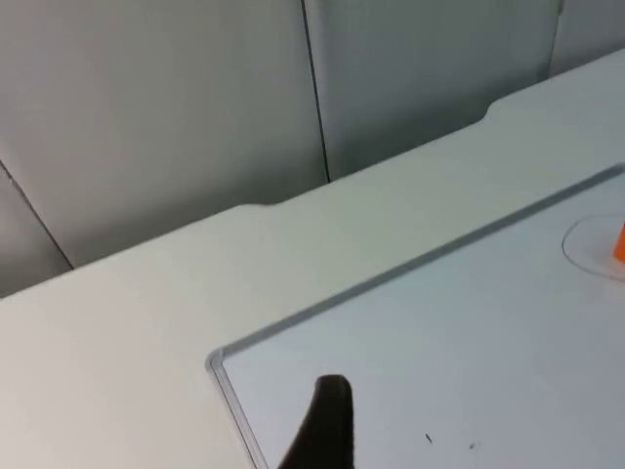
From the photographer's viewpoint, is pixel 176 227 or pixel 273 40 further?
pixel 176 227

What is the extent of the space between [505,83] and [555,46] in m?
0.093

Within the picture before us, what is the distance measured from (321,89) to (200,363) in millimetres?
398

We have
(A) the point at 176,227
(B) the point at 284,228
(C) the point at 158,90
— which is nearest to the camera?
(C) the point at 158,90

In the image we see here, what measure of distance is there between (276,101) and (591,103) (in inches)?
18.33

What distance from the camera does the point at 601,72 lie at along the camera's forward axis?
0.939 m

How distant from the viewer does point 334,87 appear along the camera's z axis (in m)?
0.817

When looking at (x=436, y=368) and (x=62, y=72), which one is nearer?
(x=436, y=368)

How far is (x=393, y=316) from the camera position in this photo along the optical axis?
2.153 feet

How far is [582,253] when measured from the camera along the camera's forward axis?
683 mm

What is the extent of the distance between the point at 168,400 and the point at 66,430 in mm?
105

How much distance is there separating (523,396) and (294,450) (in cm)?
54.1

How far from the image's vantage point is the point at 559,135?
84.5 centimetres

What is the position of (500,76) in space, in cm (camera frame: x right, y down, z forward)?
(28.6, -26.2, 93.5)

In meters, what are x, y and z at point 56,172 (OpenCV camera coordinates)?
(-0.316, -0.089, 0.735)

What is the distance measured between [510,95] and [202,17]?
0.493 meters

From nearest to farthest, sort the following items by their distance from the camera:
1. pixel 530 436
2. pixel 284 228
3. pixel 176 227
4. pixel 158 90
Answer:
1. pixel 530 436
2. pixel 158 90
3. pixel 284 228
4. pixel 176 227

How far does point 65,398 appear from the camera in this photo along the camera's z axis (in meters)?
0.643

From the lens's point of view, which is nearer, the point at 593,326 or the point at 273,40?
the point at 593,326

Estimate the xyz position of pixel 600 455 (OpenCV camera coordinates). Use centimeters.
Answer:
(24.6, 18.2, 52.4)

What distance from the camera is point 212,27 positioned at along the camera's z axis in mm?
691

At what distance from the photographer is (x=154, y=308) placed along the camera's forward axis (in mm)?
717

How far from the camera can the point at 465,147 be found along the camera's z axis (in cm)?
85.6
